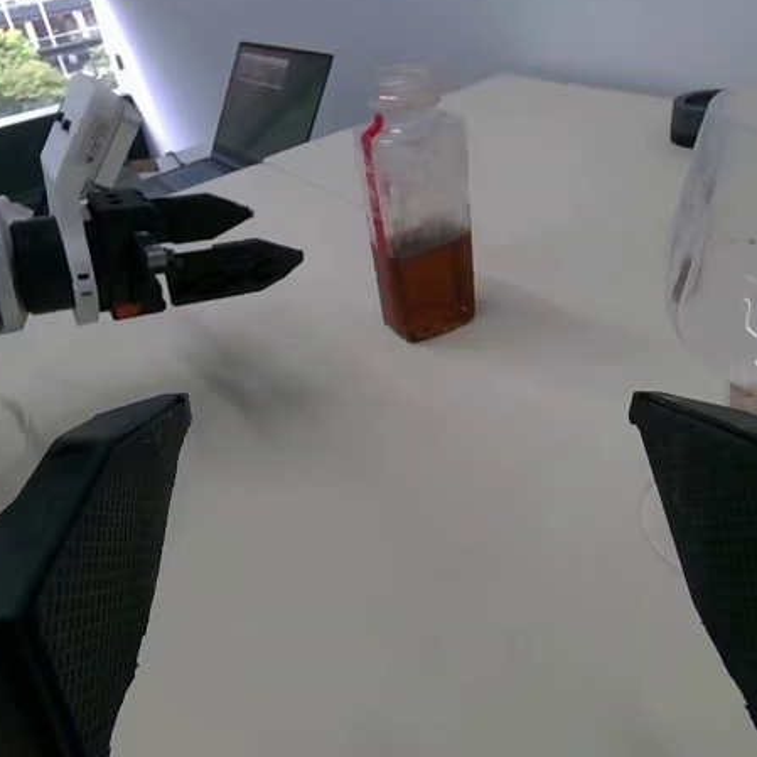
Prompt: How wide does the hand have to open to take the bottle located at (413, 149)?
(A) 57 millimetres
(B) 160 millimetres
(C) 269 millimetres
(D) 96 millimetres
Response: (A) 57 millimetres

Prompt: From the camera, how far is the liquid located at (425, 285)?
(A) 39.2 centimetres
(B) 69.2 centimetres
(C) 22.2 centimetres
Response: (A) 39.2 centimetres

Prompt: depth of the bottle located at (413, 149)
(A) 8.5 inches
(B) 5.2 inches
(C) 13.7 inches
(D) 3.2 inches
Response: (C) 13.7 inches

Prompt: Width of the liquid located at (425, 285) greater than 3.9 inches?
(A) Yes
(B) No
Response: (B) No

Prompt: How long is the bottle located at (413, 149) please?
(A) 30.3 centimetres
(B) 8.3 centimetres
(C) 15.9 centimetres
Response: (C) 15.9 centimetres

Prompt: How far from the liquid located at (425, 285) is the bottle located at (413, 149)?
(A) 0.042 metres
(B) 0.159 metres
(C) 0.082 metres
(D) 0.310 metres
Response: (C) 0.082 metres

